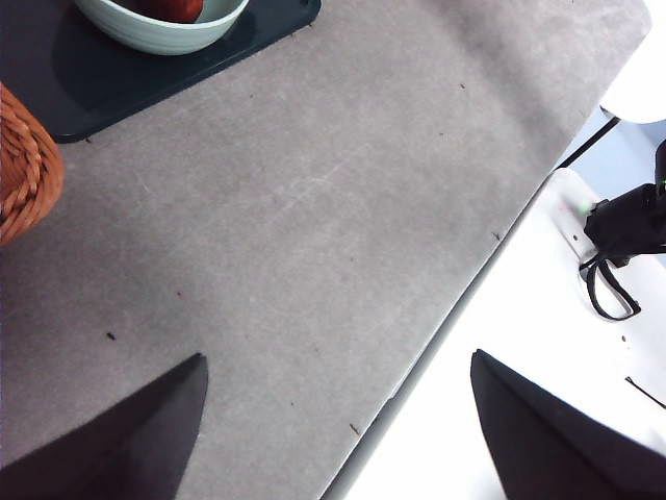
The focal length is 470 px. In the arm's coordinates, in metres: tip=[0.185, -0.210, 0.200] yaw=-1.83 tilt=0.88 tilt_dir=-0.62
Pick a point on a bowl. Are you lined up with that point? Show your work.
Bowl: at (157, 31)
Spot straight below the gripper: (220, 428)
Error right in the image ~ -0.070 m
Error up in the image ~ 0.215 m
Image right, in the arm's axes = (cos(yaw), sin(yaw)) = (cos(-1.83), sin(-1.83)) = (-0.256, -0.967)
Image up, in the arm's axes = (-sin(yaw), cos(yaw)) = (0.967, -0.256)
Move = error right * image right + error up * image up = -0.070 * (-0.256, -0.967) + 0.215 * (0.967, -0.256) = (0.226, 0.013) m
Goal = tip + move = (0.185, -0.210) + (0.226, 0.013) = (0.411, -0.197) m
Distance to move = sqrt(0.226**2 + 0.013**2) = 0.226 m
Lined up (within 0.02 m)? 0.226 >= 0.02, so no
